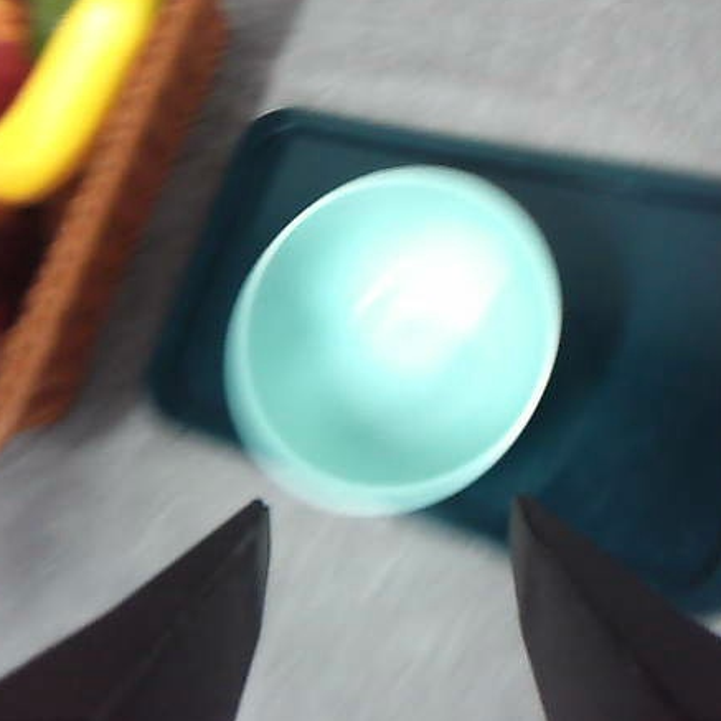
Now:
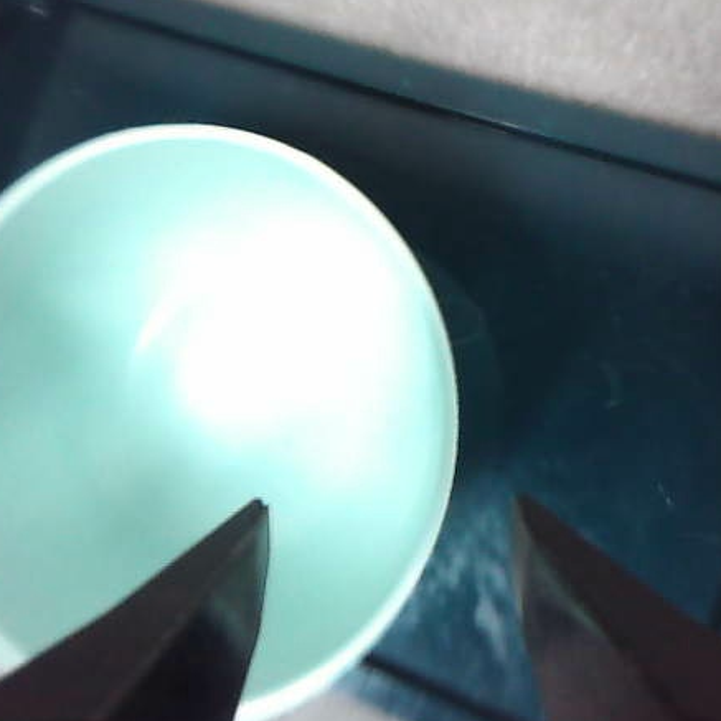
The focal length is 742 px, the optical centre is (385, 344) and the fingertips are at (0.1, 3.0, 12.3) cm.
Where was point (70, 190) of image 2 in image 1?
[322, 221]
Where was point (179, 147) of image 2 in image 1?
[390, 188]
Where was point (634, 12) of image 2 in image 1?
[659, 109]
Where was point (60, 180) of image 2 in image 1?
[316, 215]
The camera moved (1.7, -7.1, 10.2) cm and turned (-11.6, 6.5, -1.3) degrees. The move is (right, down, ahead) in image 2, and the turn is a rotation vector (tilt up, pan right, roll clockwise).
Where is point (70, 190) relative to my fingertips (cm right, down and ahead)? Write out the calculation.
Same point in image 1: (322, 221)
Lens distortion: small
Corrected for the turn = (322, 221) rotated by (11.6, -6.5, 1.3) degrees = (234, 53)
Parallax in x = 234 - 70 = 164 px
Pixels from centre = 234 - 385 = -151 px
Depth = (focal length * move right - pixels from centre * move ahead) / parallax = (742 * 1.7 - (-151) * 10.2) / 164 = (1261.4 - (-1540.2)) / 164 = 2801.6 / 164 = 17.1 cm
Right of the camera = (x - centre x) * depth / focal length = (70 - 385) * 17.1 / 742 = -7.3 cm
Down from the camera = (y - centre y) * depth / focal length = (190 - 344) * 17.1 / 742 = -3.5 cm
From the fingertips = (right, down, depth) - fingertips = (-7.3, -3.5, 17.1) - (0.1, 3.0, 12.3) = (-7.4, -6.5, 4.8) cm
Between the fingers? no
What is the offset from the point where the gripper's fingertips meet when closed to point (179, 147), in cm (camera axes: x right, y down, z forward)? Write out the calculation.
Same point in image 1: (390, 188)
Lens distortion: small
Corrected for the turn = (390, 188) rotated by (11.6, -6.5, 1.3) degrees = (308, 19)
Parallax in x = 308 - 179 = 129 px
Pixels from centre = 308 - 385 = -77 px
Depth = (focal length * move right - pixels from centre * move ahead) / parallax = (742 * 1.7 - (-77) * 10.2) / 129 = (1261.4 - (-785.4)) / 129 = 2046.8 / 129 = 15.9 cm
Right of the camera = (x - centre x) * depth / focal length = (179 - 385) * 15.9 / 742 = -4.4 cm
Down from the camera = (y - centre y) * depth / focal length = (147 - 344) * 15.9 / 742 = -4.2 cm
From the fingertips = (right, down, depth) - fingertips = (-4.4, -4.2, 15.9) - (0.1, 3.0, 12.3) = (-4.5, -7.2, 3.6) cm
Between the fingers? no
